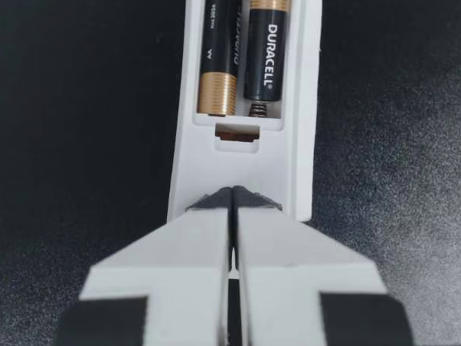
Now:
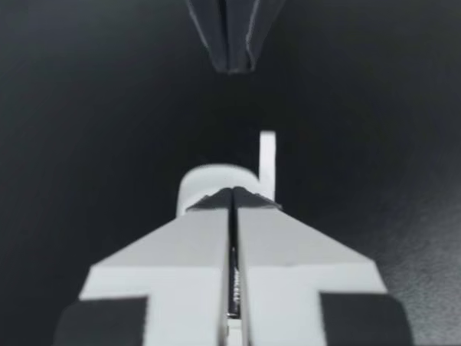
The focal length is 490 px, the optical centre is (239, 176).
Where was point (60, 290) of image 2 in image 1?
[24, 80]
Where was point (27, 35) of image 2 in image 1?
out of view
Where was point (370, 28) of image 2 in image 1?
out of view
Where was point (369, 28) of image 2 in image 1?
out of view
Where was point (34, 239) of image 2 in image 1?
out of view
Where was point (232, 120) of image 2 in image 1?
out of view
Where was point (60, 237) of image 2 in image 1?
[21, 8]
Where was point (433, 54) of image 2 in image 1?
out of view
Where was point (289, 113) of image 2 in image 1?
out of view
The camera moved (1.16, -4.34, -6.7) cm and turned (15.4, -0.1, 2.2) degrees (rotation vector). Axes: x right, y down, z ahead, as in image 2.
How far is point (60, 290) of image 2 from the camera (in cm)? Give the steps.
Same point in image 1: (24, 80)
Lens distortion: small
With the camera's turn undone = (24, 80) rotated by (-15.4, 0.1, -2.2) degrees = (27, 221)
Shift in y = 221 - 290 = -69 px
Pixels from centre = 221 - 176 = 45 px
Depth = (focal length * move down - pixels from centre * move ahead) / shift = (490 * (-4.34) - 45 * (-6.7)) / (-69) = (-2126.6 - (-301.5)) / (-69) = -1825.1 / (-69) = 26.5 cm
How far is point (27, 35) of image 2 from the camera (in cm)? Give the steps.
Same point in image 1: out of view, so can't triangulate
Depth ≈ 32.0 cm
